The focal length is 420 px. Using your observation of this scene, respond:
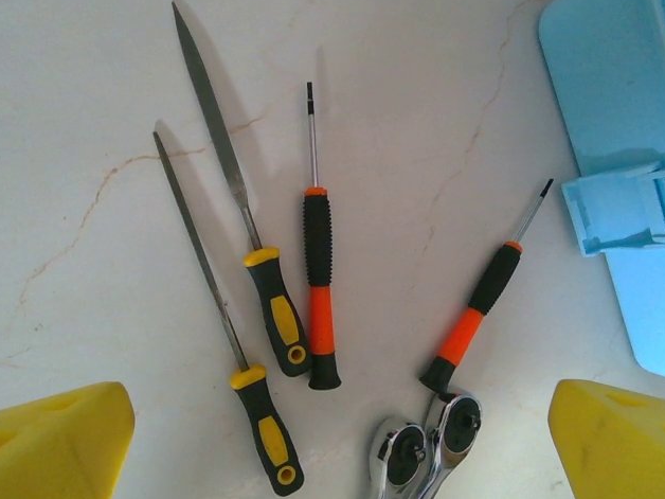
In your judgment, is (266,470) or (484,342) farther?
(484,342)

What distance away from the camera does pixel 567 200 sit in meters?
0.248

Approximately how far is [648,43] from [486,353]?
6.84 inches

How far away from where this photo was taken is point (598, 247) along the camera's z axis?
0.250 meters

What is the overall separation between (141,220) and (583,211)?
0.244 metres

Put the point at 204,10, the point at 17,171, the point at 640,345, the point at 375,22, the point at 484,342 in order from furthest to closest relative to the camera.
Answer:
the point at 640,345 > the point at 484,342 > the point at 375,22 > the point at 204,10 > the point at 17,171

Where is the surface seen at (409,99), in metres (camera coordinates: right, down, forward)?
(0.041, -0.080, 0.221)

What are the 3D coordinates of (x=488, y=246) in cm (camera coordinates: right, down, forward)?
(9.0, -0.2, 24.0)

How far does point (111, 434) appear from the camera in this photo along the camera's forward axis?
8.8 centimetres

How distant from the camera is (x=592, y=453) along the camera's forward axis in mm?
80

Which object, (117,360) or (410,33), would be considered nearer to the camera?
(117,360)

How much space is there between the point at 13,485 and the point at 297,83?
0.182 m

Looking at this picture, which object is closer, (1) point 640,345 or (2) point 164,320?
(2) point 164,320

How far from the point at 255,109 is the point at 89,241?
0.092 metres

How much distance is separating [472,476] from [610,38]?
24.7 cm

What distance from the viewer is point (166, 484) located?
18.3 centimetres

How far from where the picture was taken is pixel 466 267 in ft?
0.771

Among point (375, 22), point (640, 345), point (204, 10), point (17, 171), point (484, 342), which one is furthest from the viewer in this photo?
point (640, 345)

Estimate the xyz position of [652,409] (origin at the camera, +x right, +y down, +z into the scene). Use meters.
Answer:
(0.058, 0.029, 0.074)

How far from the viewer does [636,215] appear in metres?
0.226

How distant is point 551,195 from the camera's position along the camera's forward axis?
0.255 metres

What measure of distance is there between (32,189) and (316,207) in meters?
0.116

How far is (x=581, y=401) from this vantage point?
82 mm
